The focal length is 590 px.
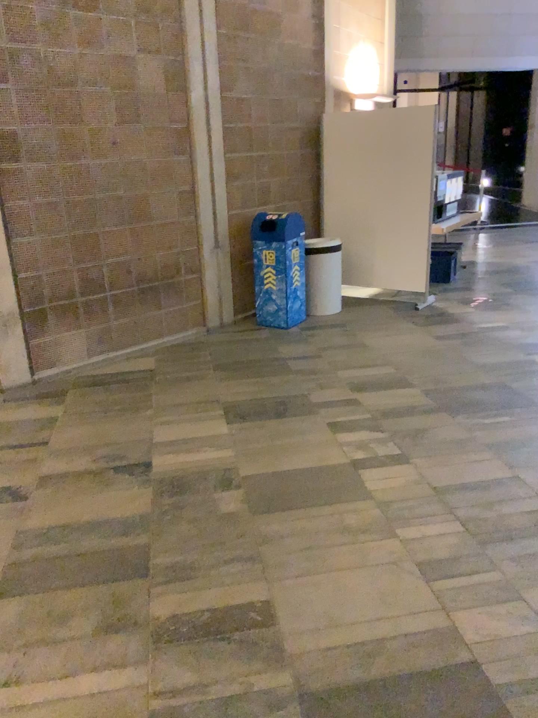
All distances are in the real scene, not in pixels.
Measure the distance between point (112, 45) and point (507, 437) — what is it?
12.7 ft

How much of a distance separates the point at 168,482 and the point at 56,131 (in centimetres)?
272

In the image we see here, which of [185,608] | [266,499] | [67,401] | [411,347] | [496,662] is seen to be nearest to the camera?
[496,662]

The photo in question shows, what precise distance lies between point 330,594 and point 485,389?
2245 millimetres

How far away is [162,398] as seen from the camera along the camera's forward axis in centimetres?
411

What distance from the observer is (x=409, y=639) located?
202cm

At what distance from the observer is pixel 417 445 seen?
3.32m

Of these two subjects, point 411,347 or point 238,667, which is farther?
point 411,347

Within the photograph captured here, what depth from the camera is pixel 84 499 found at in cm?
294

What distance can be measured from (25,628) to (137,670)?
0.50m

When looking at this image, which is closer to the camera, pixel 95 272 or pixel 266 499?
pixel 266 499

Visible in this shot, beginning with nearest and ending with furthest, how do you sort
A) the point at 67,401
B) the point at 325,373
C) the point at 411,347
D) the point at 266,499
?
the point at 266,499, the point at 67,401, the point at 325,373, the point at 411,347

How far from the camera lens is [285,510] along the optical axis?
2.79 metres

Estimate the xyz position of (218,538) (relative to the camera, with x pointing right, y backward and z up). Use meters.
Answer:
(-0.22, -2.59, -0.82)

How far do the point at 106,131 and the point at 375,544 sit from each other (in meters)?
3.62

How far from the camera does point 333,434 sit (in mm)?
3502

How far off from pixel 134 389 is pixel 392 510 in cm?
222

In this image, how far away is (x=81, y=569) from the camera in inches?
95.8

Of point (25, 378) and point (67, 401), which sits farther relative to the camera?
point (25, 378)

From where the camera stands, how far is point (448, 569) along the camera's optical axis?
7.69ft

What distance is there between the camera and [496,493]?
2.82 meters

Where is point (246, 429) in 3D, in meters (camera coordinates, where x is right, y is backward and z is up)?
(-0.13, -3.61, -0.47)

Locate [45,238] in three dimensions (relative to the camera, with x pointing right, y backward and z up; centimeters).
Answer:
(-163, -434, 82)
